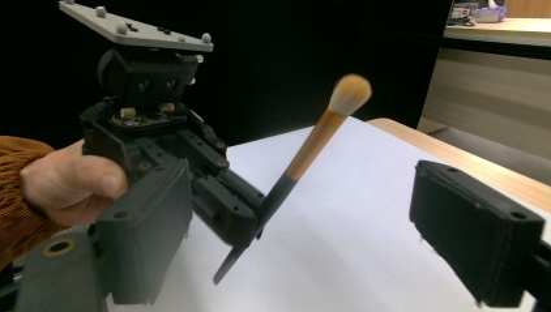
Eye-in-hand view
From the viewpoint of this photo, point x=499, y=145 is 1513 millimeters away.
The range from the camera to point x=474, y=24 is 1484 millimeters.
A straight line from the brush at x=306, y=159 to point x=485, y=97 would be 1623 millimeters long.
The distance between the lens and point x=460, y=165 is 476 millimeters.
The distance from the camera to point x=225, y=163 is 179 millimeters.
From the lens, the brush at x=306, y=159 is about 119 millimeters away.
The distance from the camera to point x=485, y=97 comes out to 1363 millimeters.
